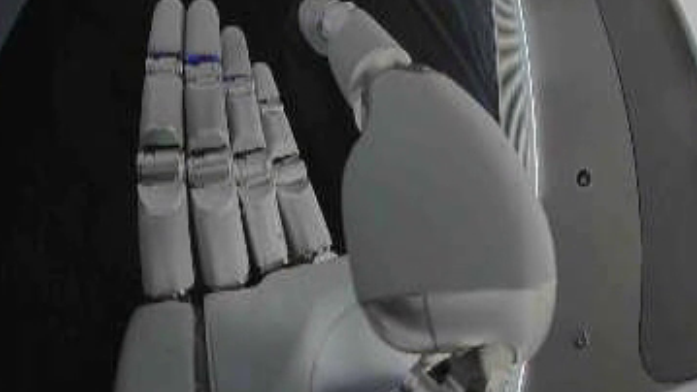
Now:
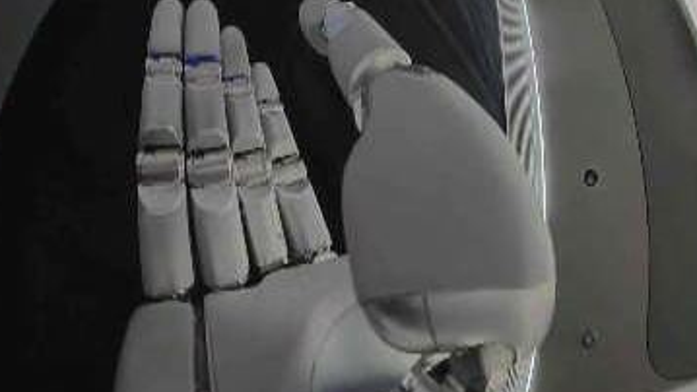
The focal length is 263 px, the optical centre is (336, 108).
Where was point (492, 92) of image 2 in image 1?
[487, 92]
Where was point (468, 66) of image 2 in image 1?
[465, 66]
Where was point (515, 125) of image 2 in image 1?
[511, 125]
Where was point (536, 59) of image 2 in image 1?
[531, 59]
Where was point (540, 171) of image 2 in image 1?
[535, 171]
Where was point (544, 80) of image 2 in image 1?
[538, 81]
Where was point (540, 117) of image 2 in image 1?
[534, 117]
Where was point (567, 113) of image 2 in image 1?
[562, 114]
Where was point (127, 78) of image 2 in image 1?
[116, 70]
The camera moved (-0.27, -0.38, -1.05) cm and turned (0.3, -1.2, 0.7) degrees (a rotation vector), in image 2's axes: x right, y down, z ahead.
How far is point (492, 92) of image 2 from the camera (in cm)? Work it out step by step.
Same point in image 1: (487, 92)
Lens distortion: too large to triangulate
Estimated depth: about 129.2 cm
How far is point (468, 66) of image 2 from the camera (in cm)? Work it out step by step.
Same point in image 1: (465, 66)
Lens distortion: too large to triangulate
Estimated depth: about 115.4 cm
